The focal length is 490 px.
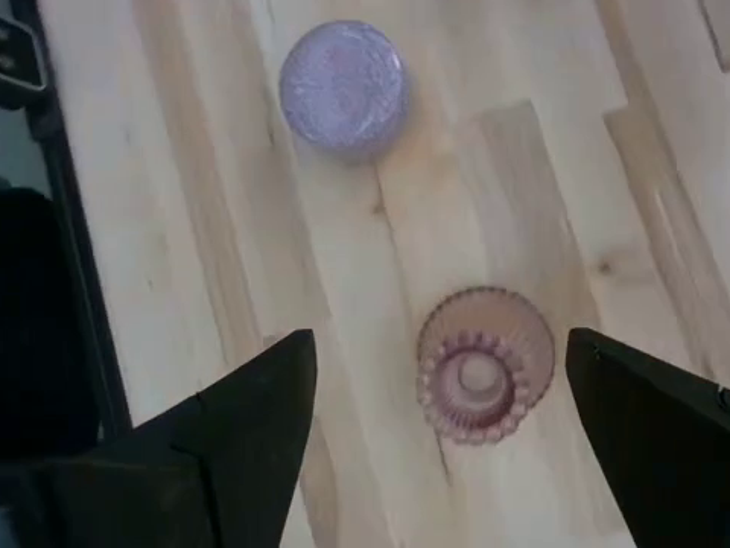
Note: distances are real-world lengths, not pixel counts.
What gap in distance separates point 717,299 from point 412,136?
0.171 m

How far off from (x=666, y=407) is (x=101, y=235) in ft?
1.063

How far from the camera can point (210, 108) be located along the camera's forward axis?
0.298 meters

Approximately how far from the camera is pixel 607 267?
0.773 ft

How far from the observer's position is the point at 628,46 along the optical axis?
233 mm

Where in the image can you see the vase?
(484,366)

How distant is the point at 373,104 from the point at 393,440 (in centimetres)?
17.1

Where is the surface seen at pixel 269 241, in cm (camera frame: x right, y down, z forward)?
(-5.3, -1.9, 28.6)

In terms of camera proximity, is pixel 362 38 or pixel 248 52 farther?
pixel 248 52

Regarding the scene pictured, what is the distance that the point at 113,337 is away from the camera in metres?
0.313

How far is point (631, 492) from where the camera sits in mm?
81

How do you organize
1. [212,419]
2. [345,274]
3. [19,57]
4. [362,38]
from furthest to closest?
[19,57] > [345,274] > [362,38] > [212,419]

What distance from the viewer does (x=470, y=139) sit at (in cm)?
25.5

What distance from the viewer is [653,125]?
0.230 meters

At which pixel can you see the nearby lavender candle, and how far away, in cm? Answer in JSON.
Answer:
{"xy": [344, 87], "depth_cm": 22.9}

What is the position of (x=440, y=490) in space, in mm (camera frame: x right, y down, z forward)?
(40, 114, 258)

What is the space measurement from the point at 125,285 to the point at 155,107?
0.109 meters

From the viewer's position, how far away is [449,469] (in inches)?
10.17
